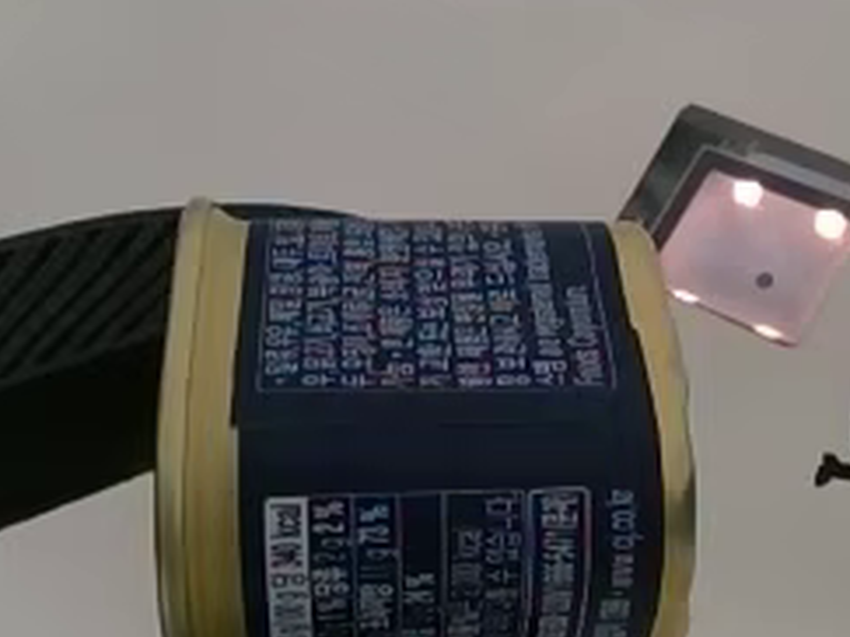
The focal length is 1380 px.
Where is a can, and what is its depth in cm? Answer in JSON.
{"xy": [438, 428], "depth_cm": 12.8}
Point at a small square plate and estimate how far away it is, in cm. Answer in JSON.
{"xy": [764, 236], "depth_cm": 36.3}
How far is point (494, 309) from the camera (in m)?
0.138
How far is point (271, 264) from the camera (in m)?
0.142
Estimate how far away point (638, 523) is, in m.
0.128
